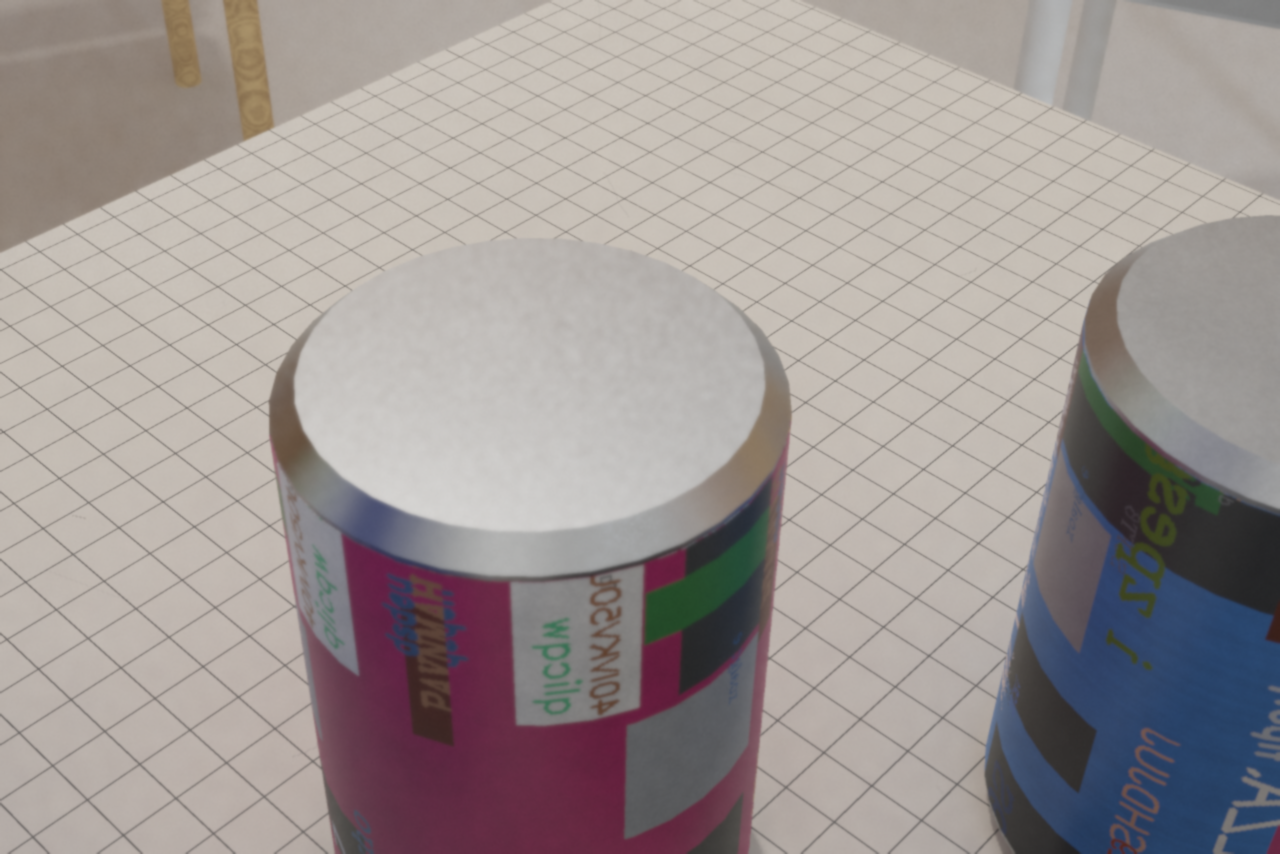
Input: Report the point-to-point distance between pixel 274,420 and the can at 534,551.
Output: Roughly 46 mm.
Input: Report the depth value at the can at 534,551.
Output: Roughly 219 mm.
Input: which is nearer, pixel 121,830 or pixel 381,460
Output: Pixel 381,460.
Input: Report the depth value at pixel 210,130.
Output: Roughly 1806 mm.
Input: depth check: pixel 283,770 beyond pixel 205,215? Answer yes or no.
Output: No.
